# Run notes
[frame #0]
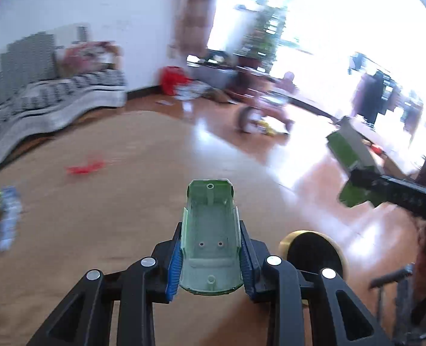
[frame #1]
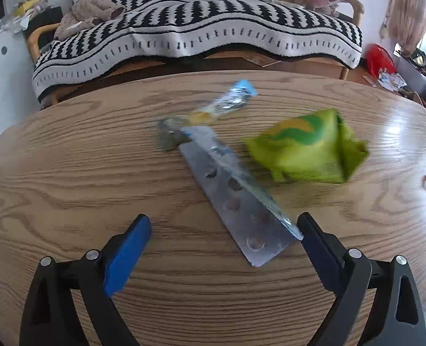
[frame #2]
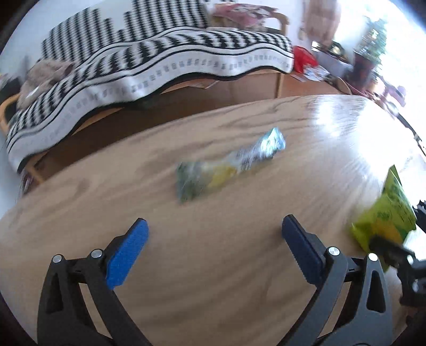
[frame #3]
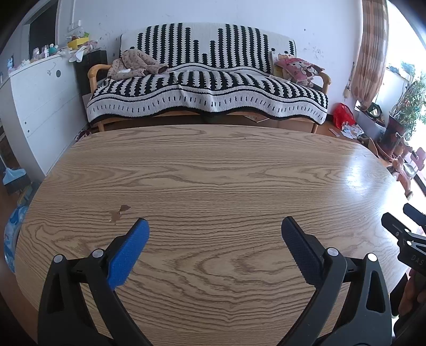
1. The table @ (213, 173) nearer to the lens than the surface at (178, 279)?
No
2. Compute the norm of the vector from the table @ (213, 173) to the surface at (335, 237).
About 26.0 cm
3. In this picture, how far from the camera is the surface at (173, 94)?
About 79.3 cm
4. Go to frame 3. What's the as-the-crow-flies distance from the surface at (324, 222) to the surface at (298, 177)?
About 11.4 cm
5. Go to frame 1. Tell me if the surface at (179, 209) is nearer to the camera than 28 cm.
Yes
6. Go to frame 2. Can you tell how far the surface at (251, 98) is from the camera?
About 109.8 cm
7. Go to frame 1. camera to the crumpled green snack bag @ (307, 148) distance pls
About 8.8 cm
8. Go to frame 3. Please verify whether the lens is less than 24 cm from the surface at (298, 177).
No
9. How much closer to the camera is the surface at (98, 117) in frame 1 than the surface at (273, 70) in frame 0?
213.6 cm
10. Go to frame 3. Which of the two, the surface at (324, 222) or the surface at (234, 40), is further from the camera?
The surface at (234, 40)
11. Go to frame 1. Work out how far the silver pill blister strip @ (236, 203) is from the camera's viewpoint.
About 12.8 cm
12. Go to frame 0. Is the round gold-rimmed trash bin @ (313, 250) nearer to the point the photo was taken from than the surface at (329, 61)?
Yes
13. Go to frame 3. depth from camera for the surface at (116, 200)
About 24.8 cm
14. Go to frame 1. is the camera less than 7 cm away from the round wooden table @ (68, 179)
No
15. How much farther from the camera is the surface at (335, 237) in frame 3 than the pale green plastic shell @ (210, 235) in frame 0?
10.4 cm
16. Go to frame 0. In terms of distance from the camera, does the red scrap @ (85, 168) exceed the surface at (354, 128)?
Yes
